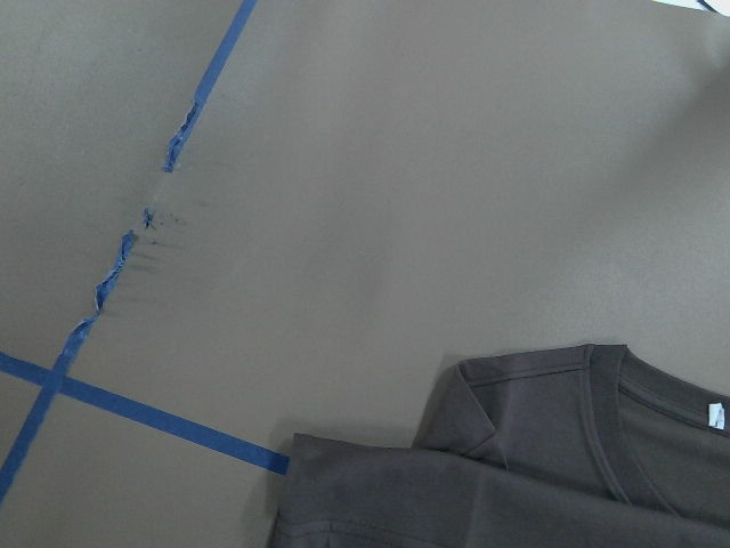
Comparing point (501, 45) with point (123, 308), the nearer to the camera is point (123, 308).
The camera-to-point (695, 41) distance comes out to 16 inches.
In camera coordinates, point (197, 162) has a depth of 14 inches.
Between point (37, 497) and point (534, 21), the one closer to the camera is point (37, 497).
